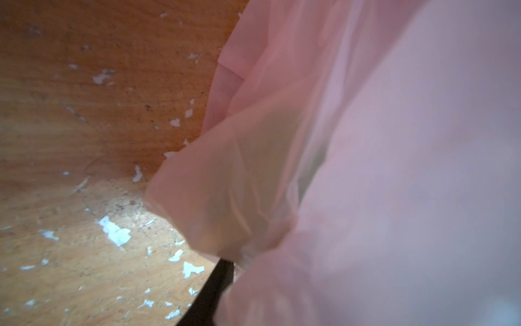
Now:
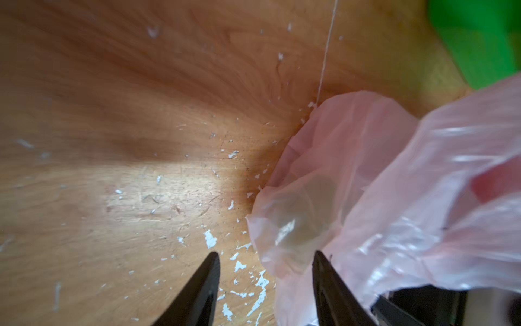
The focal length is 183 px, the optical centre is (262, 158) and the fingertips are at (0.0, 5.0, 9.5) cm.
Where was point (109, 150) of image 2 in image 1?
out of view
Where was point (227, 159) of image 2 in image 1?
[93, 86]
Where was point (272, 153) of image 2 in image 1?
[192, 78]
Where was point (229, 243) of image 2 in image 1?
[158, 236]
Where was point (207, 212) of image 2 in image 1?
[87, 186]
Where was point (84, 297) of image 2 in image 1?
out of view
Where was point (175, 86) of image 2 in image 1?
out of view
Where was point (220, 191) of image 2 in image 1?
[103, 150]
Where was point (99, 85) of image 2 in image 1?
out of view
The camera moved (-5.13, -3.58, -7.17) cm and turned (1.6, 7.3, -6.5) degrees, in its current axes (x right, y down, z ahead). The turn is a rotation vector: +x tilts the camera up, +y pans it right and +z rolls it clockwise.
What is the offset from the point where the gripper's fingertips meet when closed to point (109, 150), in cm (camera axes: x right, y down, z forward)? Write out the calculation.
In image 1: out of view, so can't triangulate
Depth ≈ 10.1 cm
Right of the camera = (x − centre x) × depth / focal length = (109 − 262) × 10.1 / 183 = -8.4 cm
Down from the camera = (y − centre y) × depth / focal length = (150 − 158) × 10.1 / 183 = -0.4 cm
From the fingertips = (right, down, depth) − fingertips = (-8.4, -0.4, 10.1) − (0.0, 5.0, 9.5) = (-8.4, -5.4, 0.6) cm
Between the fingers? no
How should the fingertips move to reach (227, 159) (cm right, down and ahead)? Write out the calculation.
In image 1: (93, 86)
Lens distortion: small
Corrected for the turn = (93, 86) rotated by (-1.6, -7.3, 6.5) degrees = (57, 60)
Shift in x = 57 − 227 = -170 px
Pixels from centre = 57 − 262 = -205 px
Depth = (focal length × move right − pixels from centre × move ahead) / shift = (183 × (-5.13) − (-205) × (-7.17)) / (-170) = (-938.79 − 1469.85) / (-170) = -2408.64 / (-170) = 14.2 cm
Right of the camera = (x − centre x) × depth / focal length = (227 − 262) × 14.2 / 183 = -2.7 cm
Down from the camera = (y − centre y) × depth / focal length = (159 − 158) × 14.2 / 183 = 0.1 cm
From the fingertips = (right, down, depth) − fingertips = (-2.7, 0.1, 14.2) − (0.0, 5.0, 9.5) = (-2.7, -4.9, 4.7) cm
Between the fingers? no
